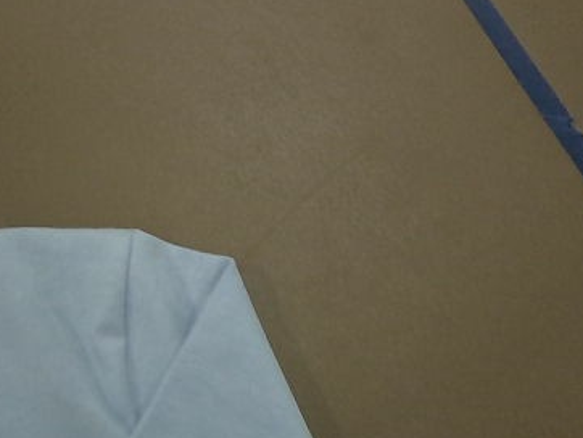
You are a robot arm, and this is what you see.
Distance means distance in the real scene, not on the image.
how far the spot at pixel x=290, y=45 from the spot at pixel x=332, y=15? 0.025 meters
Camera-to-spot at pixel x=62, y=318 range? 0.278 meters
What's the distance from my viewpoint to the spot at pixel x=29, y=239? 0.295 meters
